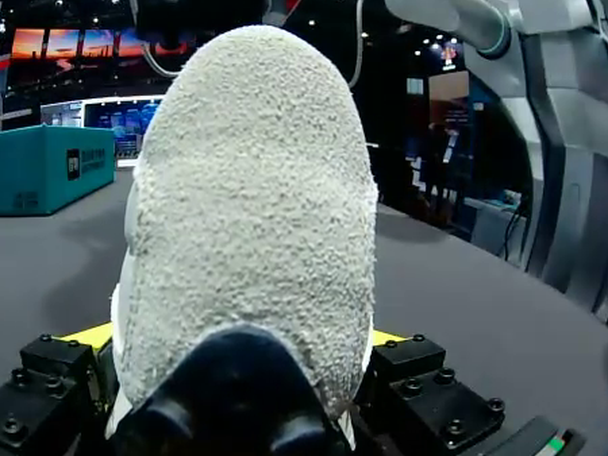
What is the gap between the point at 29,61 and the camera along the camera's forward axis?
8.770 feet

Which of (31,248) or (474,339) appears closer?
(474,339)

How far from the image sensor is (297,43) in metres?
0.070

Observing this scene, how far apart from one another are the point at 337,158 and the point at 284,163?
1.4 centimetres

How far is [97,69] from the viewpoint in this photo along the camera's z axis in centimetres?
354.2

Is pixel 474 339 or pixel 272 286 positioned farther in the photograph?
pixel 474 339

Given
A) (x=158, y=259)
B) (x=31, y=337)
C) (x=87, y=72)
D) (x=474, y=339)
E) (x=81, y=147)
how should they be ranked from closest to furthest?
(x=158, y=259) → (x=31, y=337) → (x=474, y=339) → (x=81, y=147) → (x=87, y=72)

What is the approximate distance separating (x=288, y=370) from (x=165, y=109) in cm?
6.9

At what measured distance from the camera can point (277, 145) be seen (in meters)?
0.066

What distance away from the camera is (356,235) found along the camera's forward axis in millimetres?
69

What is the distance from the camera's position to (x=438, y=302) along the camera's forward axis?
208 millimetres

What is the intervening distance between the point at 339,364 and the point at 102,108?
557.6 centimetres

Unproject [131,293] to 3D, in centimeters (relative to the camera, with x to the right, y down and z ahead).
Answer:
(-4.0, 1.6, 5.7)

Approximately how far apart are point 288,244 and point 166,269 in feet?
0.090

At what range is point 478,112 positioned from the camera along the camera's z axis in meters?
1.011

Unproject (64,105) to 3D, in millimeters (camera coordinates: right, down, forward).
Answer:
(-4161, -2256, 3420)

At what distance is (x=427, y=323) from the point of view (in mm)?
180

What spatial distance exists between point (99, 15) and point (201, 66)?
6030mm

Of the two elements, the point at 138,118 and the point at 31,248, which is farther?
the point at 138,118

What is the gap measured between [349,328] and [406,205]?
3756 millimetres

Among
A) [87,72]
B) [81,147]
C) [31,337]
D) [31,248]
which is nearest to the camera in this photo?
[31,337]

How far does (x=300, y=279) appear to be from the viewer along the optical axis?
0.062 m

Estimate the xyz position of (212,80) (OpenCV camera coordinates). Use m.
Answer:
(-0.022, -0.038, 0.063)
